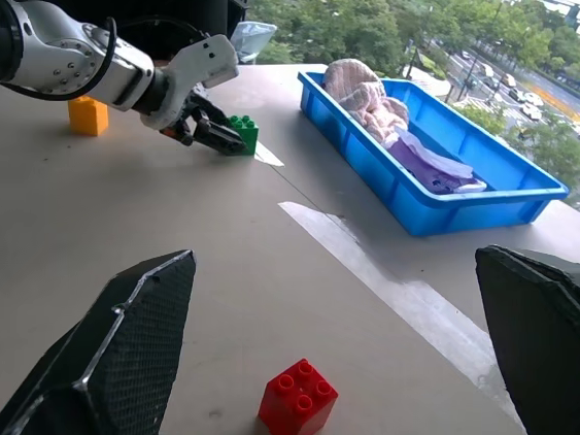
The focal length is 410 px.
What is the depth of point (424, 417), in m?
0.261
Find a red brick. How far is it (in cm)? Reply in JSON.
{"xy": [297, 403], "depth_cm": 21.7}
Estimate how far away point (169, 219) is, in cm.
36.7
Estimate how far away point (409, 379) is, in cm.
28.2
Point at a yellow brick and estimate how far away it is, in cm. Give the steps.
Pixel: (88, 114)
Edges: (69, 116), (108, 116)
Span in pixels = 108 − 69 = 39 px
Real span ≈ 4.1 cm
Distance = focal length × real span ÷ span in pixels = 410 × 4.1 ÷ 39 = 43.1 cm
